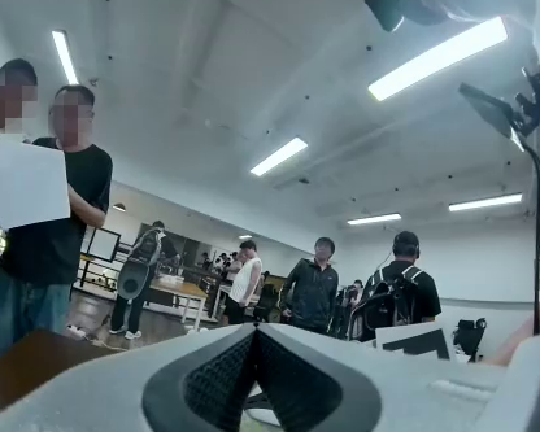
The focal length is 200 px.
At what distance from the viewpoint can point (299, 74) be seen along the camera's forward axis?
7.523 ft

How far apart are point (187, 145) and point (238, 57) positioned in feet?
7.229

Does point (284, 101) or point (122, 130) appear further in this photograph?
point (122, 130)

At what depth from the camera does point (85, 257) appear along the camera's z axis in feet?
7.083

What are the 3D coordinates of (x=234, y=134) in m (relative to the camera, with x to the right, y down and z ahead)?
(-0.675, -1.588, 3.616)

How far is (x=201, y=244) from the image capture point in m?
5.772

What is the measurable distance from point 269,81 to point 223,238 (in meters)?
4.597

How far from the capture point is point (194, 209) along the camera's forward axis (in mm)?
3814

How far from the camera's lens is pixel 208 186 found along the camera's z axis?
404.6cm

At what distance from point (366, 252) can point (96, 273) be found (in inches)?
247.79

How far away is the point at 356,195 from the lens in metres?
4.271

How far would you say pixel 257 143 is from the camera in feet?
12.169

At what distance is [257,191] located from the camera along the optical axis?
4.648 metres

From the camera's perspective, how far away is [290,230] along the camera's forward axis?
16.375ft

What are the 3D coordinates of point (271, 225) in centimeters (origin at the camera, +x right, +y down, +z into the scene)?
(4.7, 21.9, 473.1)

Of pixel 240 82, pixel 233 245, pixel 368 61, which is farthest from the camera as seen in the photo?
pixel 233 245

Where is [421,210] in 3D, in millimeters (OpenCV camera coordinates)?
(3440, -165, 3884)

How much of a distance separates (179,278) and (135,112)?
3452 mm

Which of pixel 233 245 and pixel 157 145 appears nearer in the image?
pixel 157 145

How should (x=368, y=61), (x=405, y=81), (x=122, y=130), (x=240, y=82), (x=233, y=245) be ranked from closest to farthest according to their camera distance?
(x=405, y=81) → (x=368, y=61) → (x=240, y=82) → (x=122, y=130) → (x=233, y=245)

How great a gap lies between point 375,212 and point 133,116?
19.383 feet

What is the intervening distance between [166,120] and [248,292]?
141.78 inches
